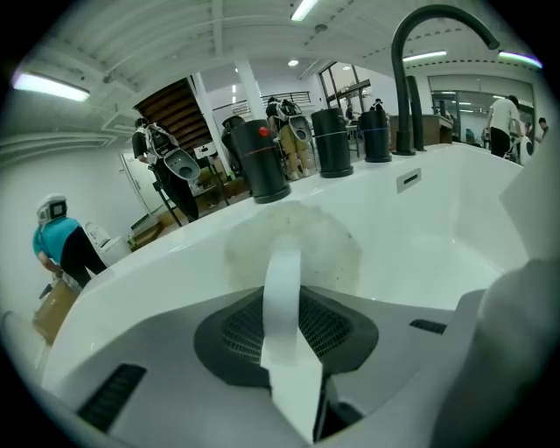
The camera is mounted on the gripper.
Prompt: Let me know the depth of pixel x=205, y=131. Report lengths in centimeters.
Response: It's about 302.4 centimeters away.

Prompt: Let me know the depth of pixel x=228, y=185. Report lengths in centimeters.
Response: It's about 237.2 centimeters away.

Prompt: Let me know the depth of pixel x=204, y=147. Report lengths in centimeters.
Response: It's about 256.8 centimeters away.

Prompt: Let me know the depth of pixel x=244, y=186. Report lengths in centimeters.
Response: It's about 246.5 centimeters away.

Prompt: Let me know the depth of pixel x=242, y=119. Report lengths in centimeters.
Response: It's about 127.5 centimeters away.

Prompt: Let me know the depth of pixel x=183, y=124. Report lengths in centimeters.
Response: It's about 242.9 centimeters away.

